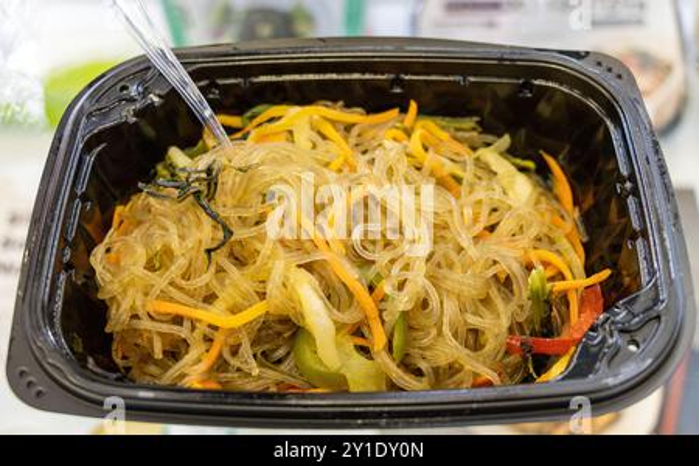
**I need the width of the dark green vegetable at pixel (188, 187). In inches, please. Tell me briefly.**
The dark green vegetable at pixel (188, 187) measures 0.8 inches across.

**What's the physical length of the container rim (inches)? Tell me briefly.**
Lengthwise, the container rim comes in at around 7.9 inches.

